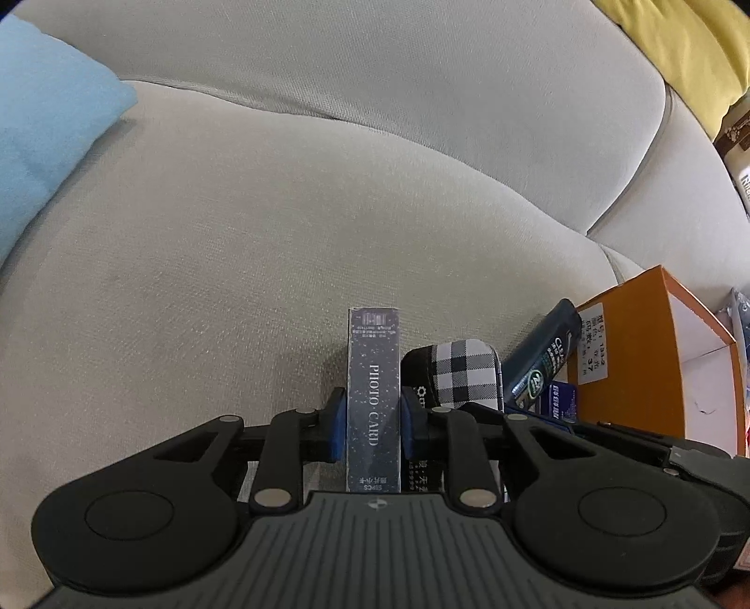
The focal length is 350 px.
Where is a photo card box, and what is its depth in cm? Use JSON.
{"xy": [373, 398], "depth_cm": 13.1}
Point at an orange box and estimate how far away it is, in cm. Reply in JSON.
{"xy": [651, 355], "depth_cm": 19.2}
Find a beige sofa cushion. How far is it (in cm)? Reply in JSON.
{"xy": [234, 233], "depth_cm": 21.2}
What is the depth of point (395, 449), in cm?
12.3
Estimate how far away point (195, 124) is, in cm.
23.4
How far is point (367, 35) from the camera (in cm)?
24.8
